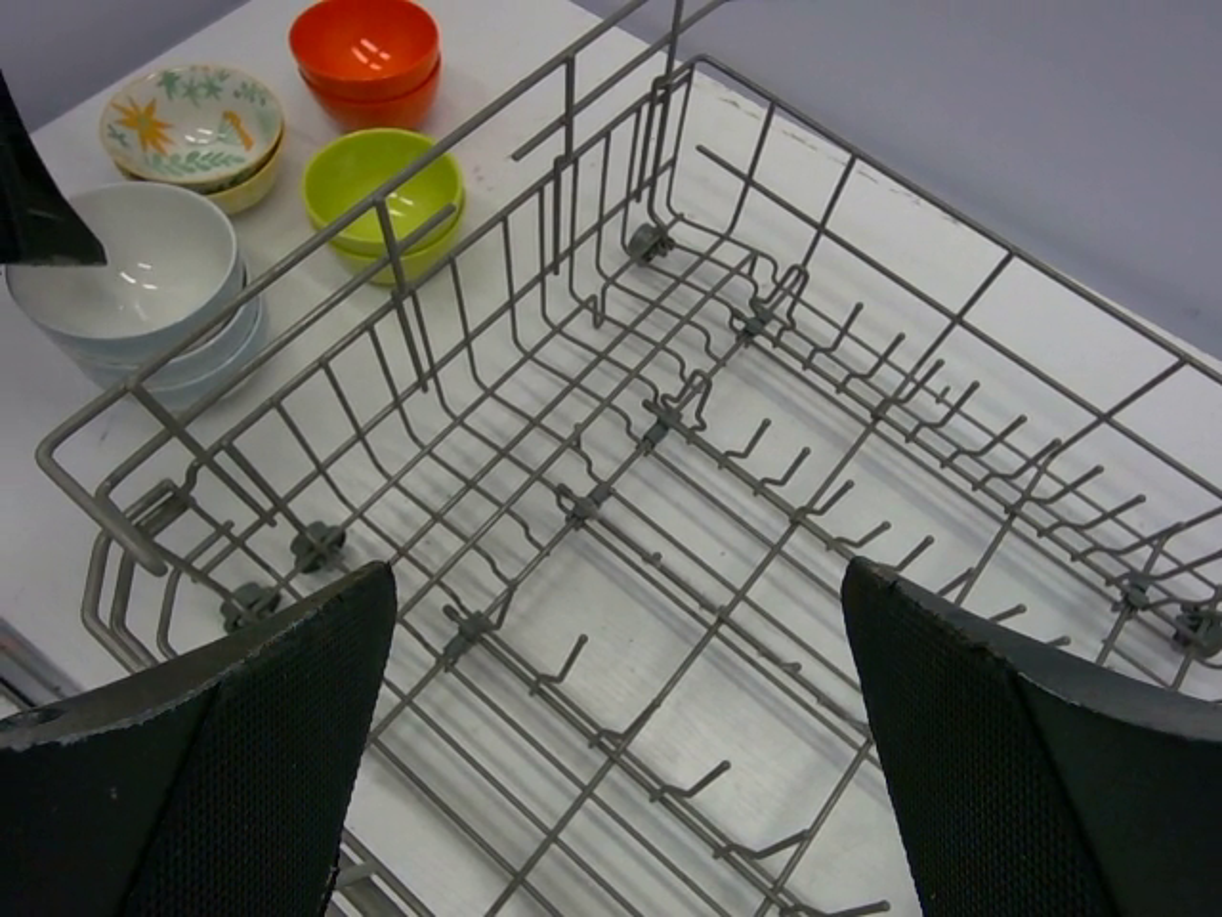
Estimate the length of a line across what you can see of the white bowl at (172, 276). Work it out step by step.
Actual span ~ 12.2 cm
Edges: (57, 343), (203, 197)
Apparent span = sqrt((203 - 57)**2 + (343 - 197)**2) = 206 px
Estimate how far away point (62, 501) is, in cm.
47.4
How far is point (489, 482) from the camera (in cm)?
49.4
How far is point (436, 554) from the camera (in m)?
0.47
